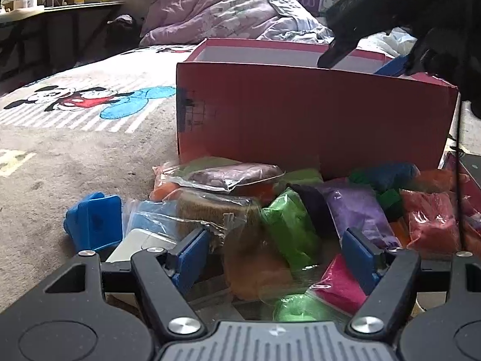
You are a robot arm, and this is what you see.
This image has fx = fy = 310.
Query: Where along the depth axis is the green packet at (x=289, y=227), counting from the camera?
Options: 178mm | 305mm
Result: 178mm
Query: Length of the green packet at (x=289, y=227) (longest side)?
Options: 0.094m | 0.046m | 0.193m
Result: 0.046m
